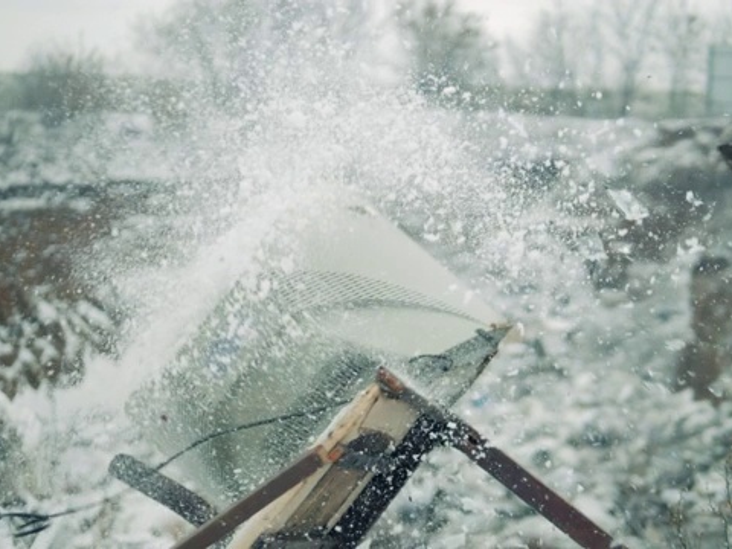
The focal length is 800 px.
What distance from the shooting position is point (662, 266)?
32.9 feet

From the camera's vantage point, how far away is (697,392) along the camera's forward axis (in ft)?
24.5

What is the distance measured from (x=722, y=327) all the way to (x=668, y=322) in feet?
2.05

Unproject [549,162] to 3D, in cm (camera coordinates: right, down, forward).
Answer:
(282, -172, 1214)

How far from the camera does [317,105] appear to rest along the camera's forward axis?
7.66 m

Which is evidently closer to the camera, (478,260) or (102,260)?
(478,260)

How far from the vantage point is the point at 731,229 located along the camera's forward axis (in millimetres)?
9854

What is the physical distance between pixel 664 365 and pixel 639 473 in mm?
2084

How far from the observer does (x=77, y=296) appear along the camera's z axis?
33.7 ft

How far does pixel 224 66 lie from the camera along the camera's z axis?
12.4 meters

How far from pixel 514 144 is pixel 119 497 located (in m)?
8.25

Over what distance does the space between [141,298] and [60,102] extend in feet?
28.1

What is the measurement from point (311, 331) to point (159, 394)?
0.99 meters

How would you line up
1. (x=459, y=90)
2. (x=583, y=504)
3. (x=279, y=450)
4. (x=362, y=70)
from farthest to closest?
(x=459, y=90) → (x=362, y=70) → (x=583, y=504) → (x=279, y=450)

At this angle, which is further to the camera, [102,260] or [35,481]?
[102,260]

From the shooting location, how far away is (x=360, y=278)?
3379 millimetres

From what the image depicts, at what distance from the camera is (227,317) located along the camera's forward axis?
11.2ft

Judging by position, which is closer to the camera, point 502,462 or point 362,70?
point 502,462

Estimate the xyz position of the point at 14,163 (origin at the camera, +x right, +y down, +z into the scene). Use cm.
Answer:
(-590, -186, 1380)

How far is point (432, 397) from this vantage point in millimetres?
3092

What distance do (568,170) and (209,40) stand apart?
5.97 metres

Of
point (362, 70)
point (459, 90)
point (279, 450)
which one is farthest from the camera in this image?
point (459, 90)

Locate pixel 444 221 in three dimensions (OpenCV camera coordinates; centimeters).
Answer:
(104, -70, 1056)
